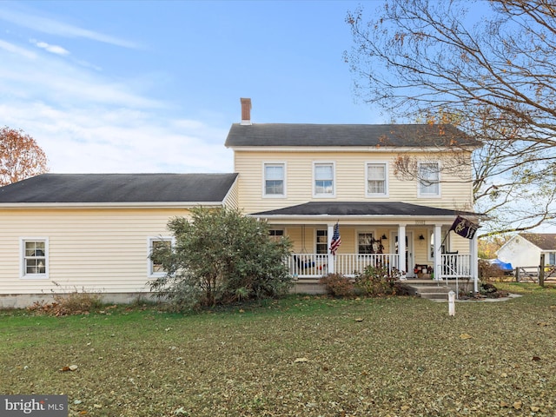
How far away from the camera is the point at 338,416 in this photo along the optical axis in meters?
3.56

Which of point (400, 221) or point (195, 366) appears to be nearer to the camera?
point (195, 366)

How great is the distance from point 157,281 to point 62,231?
15.4 ft

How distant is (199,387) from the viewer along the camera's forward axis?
4383 millimetres

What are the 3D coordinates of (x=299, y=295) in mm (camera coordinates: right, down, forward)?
(796, 3266, 12781)

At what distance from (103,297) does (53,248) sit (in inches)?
103

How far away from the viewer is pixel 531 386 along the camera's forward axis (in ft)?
13.7

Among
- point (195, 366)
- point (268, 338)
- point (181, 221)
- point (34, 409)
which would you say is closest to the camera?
point (34, 409)

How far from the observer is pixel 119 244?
1265 centimetres

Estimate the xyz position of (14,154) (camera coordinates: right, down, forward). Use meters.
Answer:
(-21.85, -4.50, 28.31)

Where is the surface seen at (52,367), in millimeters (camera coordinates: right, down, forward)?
(-3611, 2540, 5473)

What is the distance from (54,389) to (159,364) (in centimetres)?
141

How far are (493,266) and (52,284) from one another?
70.4 feet

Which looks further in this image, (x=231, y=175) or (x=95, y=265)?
(x=231, y=175)

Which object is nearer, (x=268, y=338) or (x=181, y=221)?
(x=268, y=338)

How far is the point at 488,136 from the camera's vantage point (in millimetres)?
7461

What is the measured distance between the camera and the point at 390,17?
720cm

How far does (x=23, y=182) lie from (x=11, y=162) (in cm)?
1741

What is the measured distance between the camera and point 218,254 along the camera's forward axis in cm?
1023

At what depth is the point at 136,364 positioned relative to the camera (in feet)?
17.8

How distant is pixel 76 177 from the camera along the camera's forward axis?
52.9ft

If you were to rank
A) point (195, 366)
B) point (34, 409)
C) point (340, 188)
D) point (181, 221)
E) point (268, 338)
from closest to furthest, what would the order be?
point (34, 409), point (195, 366), point (268, 338), point (181, 221), point (340, 188)

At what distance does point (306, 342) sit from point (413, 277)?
9.91 meters
